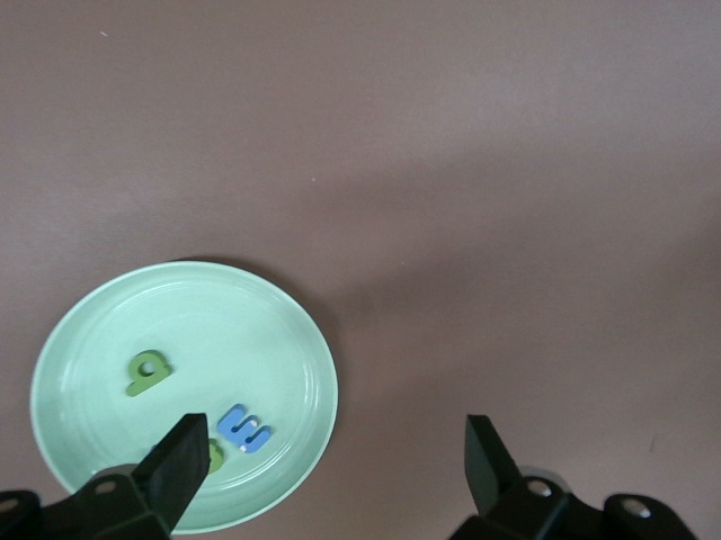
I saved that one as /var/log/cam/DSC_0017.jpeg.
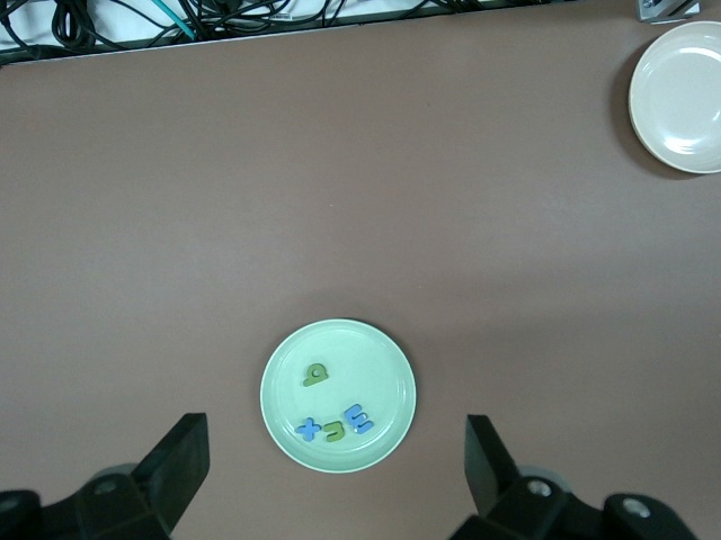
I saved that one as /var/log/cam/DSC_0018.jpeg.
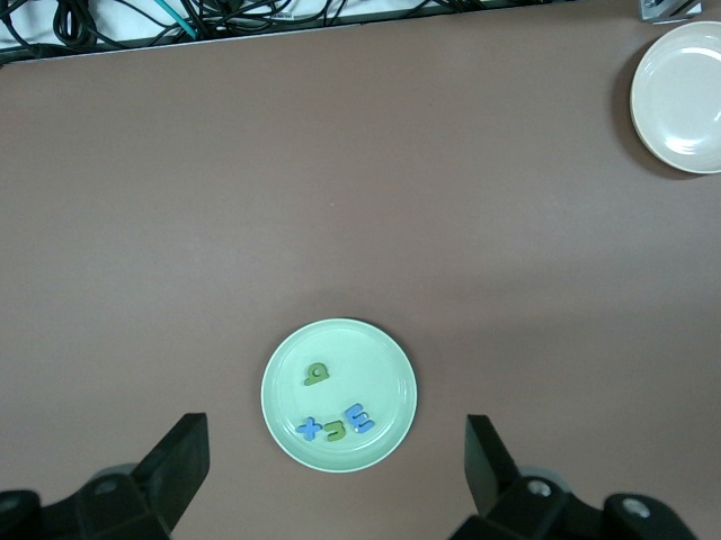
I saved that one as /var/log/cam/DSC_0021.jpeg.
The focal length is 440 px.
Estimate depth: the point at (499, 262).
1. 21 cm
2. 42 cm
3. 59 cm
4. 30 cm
3. 59 cm
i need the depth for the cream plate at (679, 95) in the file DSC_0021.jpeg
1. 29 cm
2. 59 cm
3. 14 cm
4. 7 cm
2. 59 cm
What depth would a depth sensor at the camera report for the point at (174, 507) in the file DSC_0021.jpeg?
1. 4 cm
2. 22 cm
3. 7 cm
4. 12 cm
4. 12 cm
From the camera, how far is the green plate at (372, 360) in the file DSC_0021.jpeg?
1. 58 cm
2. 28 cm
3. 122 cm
1. 58 cm
